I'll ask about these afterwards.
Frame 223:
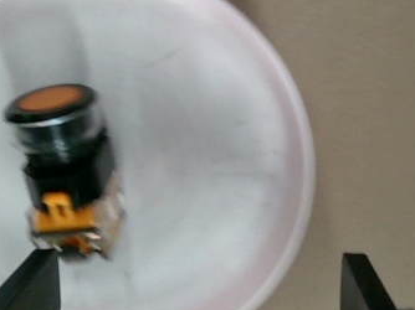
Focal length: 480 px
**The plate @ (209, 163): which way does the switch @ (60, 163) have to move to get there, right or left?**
Right.

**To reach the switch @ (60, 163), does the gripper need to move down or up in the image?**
Up.

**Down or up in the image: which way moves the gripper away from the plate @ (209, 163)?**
Down.

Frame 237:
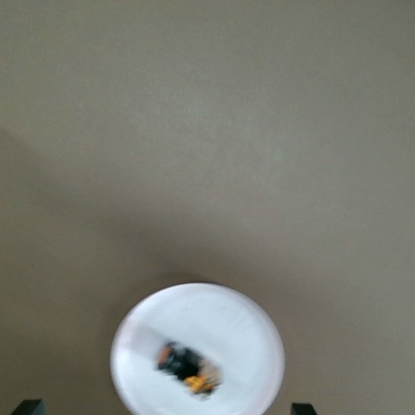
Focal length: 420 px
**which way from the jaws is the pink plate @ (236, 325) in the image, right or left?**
Right.

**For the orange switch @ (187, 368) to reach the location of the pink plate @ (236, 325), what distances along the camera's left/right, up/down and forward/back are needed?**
0.054 meters to the right / 0.042 meters up / 0.023 meters forward.

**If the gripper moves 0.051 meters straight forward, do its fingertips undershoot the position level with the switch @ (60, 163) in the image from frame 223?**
Nope.

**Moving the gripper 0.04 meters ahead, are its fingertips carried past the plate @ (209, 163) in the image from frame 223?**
Nope.

